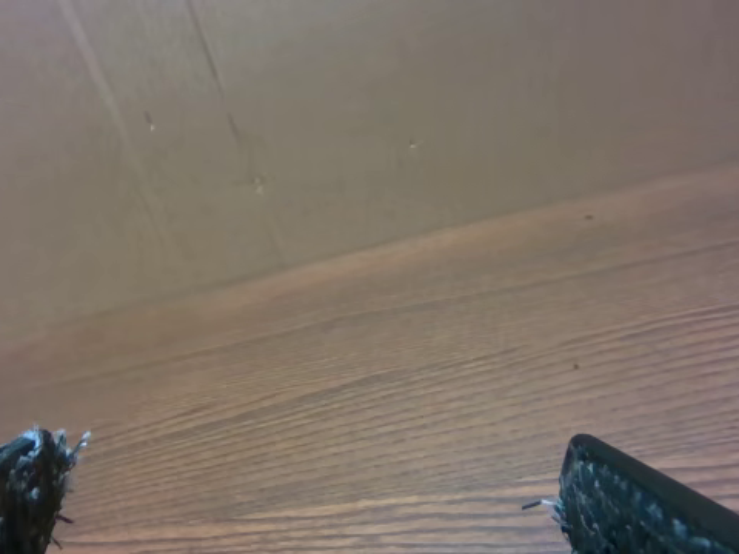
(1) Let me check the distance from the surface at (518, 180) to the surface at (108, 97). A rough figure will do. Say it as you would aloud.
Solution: nineteen inches
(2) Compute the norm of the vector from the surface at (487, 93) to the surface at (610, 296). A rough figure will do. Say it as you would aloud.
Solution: ten inches
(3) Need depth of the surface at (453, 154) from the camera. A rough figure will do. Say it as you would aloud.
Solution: twenty-three inches
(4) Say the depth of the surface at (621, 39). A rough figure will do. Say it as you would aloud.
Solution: twenty-one inches
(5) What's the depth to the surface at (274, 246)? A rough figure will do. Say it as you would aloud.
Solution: twenty-five inches
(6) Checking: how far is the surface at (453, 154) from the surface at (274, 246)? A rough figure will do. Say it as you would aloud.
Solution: ten inches
